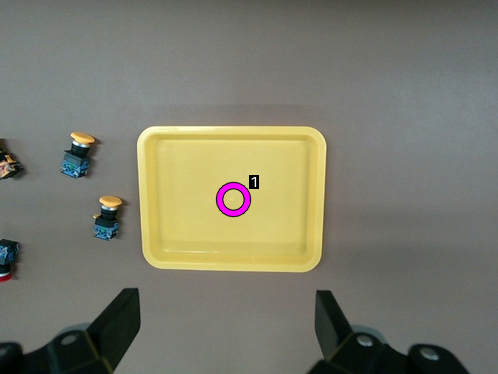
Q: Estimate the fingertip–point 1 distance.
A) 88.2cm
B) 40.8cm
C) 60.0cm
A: B
